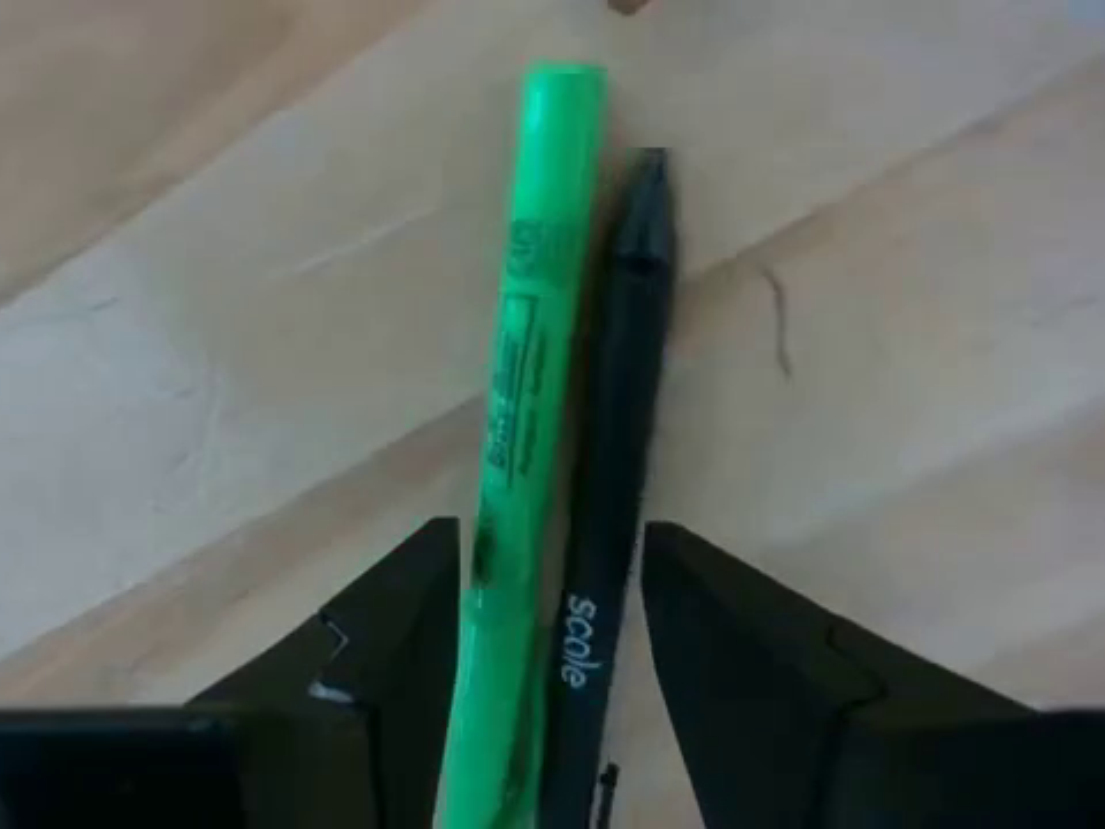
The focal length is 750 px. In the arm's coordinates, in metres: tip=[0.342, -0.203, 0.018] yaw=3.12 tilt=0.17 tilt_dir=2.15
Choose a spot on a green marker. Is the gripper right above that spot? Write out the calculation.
Green marker: at (496, 724)
Spot straight below the gripper: (554, 552)
Error right in the picture ≈ -0.009 m
Error up in the picture ≈ -0.027 m
Picture right, in the arm's axes = (cos(yaw), sin(yaw)) = (cos(3.12), sin(3.12)) = (-1.000, 0.022)
Picture up, in the arm's axes = (-sin(yaw), cos(yaw)) = (-0.022, -1.000)
Move = error right * picture right + error up * picture up = -0.009 * (-1.000, 0.022) + (-0.027) * (-0.022, -1.000) = (0.010, 0.027) m
Goal = tip + move = (0.342, -0.203) + (0.010, 0.027) = (0.352, -0.176) m
Length of the move = sqrt(0.010^2 + 0.027^2) = 0.029 m
Lined up (within 0.02 m)? 0.029 >= 0.02, so no
